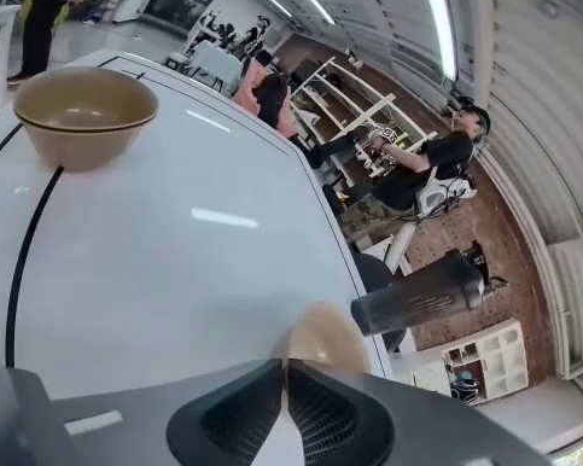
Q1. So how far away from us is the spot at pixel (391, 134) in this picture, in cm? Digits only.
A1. 99.8

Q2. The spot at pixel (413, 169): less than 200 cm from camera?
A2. Yes

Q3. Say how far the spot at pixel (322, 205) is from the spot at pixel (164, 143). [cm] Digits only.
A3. 34.9

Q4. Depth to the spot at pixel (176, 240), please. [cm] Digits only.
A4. 13.6

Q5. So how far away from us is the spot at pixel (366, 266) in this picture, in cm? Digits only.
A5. 72.6

